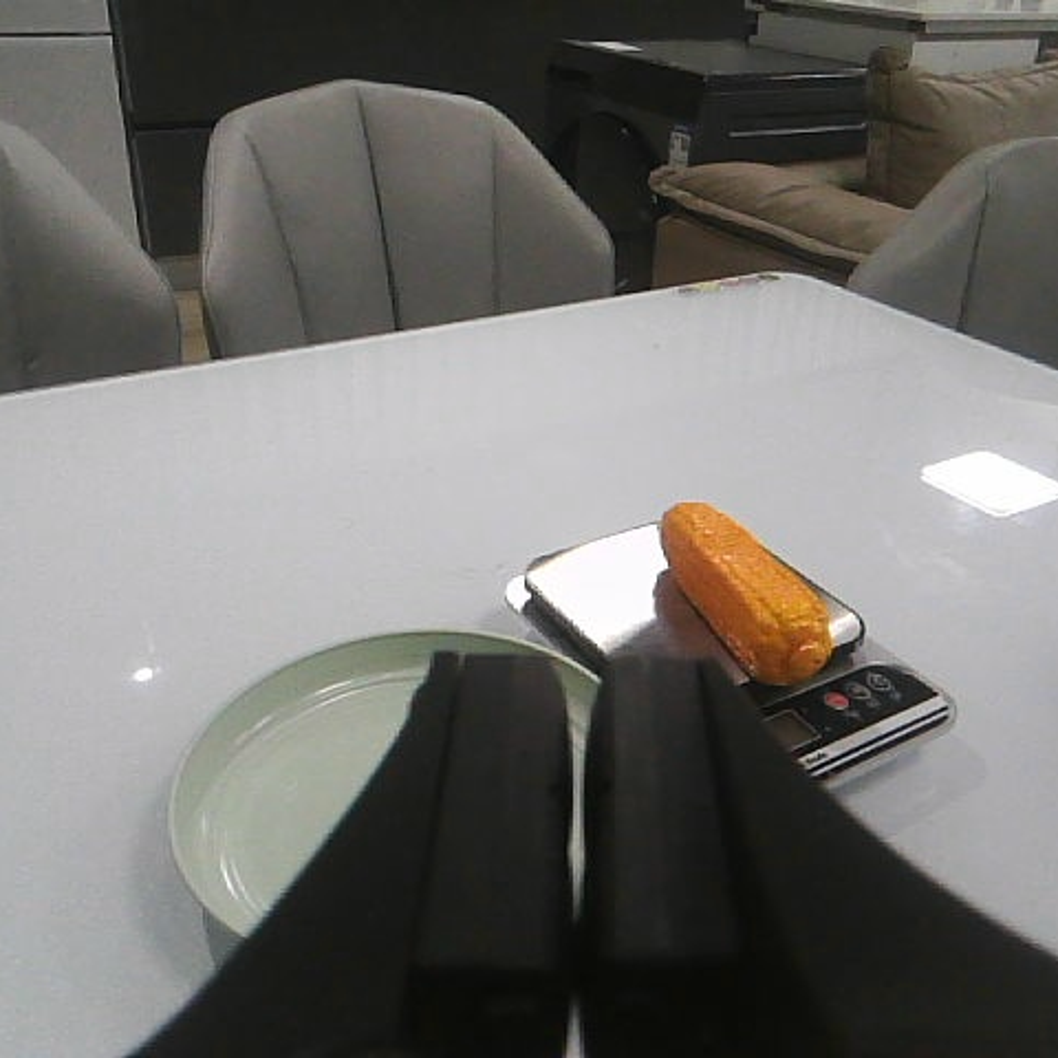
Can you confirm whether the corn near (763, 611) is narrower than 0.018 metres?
No
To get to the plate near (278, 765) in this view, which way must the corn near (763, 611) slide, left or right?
left
